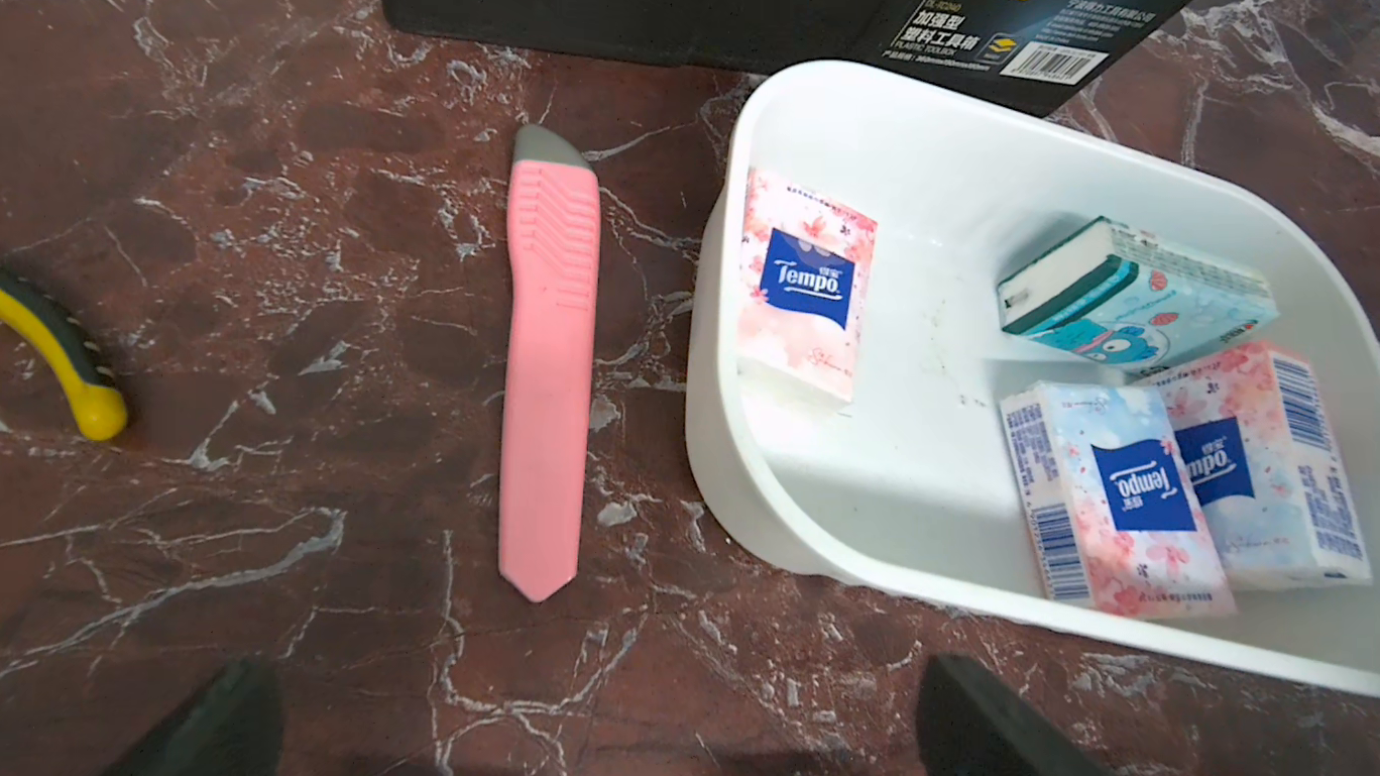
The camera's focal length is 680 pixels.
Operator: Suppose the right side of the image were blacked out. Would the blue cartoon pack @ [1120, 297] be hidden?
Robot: yes
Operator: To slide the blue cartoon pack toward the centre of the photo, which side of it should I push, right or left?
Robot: right
